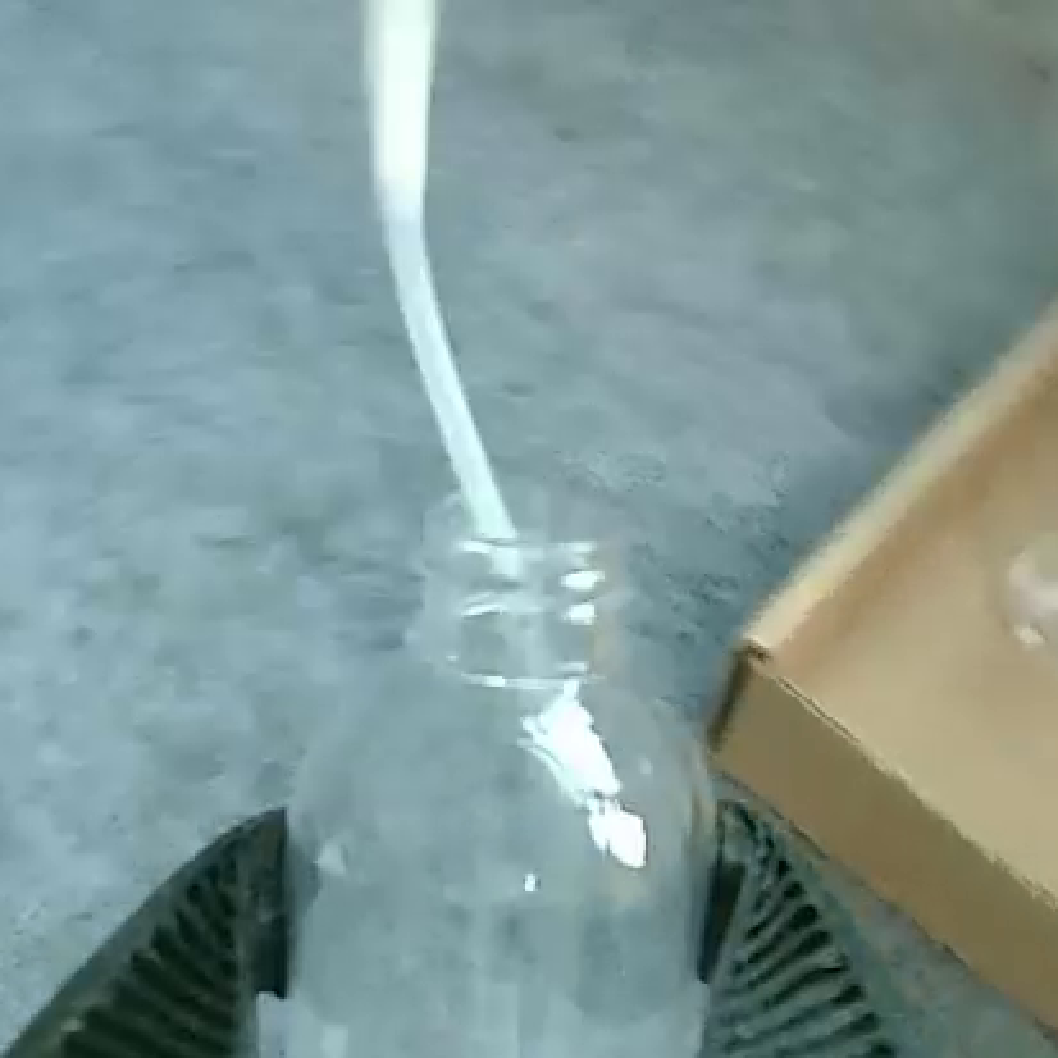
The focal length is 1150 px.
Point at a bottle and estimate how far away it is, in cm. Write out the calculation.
Location: (498, 856)
Edges: (291, 858), (709, 870)
Apparent size = √((709 - 291)² + (870 - 858)²) = 418 px
True size ≈ 4.4 cm
Distance from the camera = focal length · true size / apparent size = 1150 · 4.4 / 418 = 12.1 cm
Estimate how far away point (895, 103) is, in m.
0.336
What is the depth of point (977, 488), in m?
0.254
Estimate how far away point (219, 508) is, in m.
0.251
